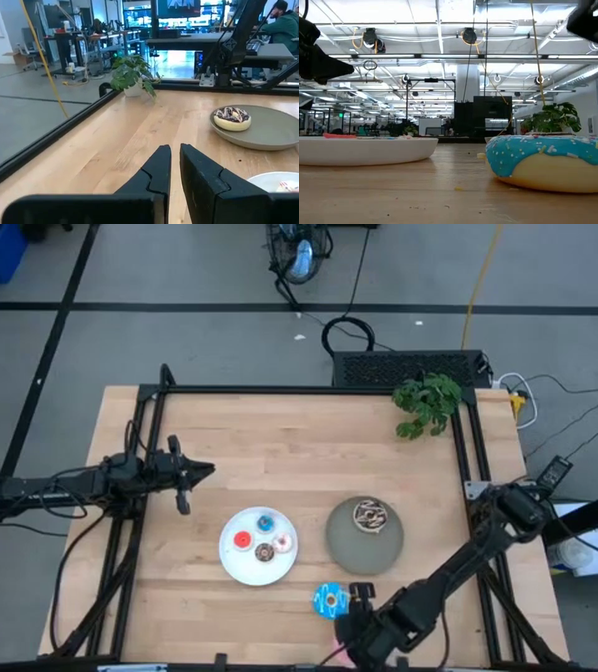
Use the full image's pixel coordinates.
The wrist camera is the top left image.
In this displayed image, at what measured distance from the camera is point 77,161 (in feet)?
1.211

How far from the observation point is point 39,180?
32.9cm

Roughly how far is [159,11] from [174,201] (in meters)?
1.062

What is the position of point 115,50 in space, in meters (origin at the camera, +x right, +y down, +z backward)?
(-0.654, -1.165, -3.850)

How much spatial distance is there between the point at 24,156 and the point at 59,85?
329.2 centimetres

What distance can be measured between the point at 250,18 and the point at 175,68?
2606 millimetres

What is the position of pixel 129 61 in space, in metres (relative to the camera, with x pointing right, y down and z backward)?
(-0.066, -0.165, -0.660)

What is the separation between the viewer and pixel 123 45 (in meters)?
3.966

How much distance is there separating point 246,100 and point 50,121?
207.5 centimetres

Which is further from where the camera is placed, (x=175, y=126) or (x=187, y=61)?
(x=187, y=61)

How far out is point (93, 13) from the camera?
3730 mm

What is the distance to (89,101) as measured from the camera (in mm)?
2646

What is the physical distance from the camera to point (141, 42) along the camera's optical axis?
4090mm

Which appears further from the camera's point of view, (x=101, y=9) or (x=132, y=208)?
(x=101, y=9)

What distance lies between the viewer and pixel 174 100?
0.631 metres

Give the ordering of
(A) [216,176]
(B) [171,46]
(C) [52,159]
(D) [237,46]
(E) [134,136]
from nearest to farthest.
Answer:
(A) [216,176] → (C) [52,159] → (E) [134,136] → (D) [237,46] → (B) [171,46]

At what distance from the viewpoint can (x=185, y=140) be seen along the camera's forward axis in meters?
0.418
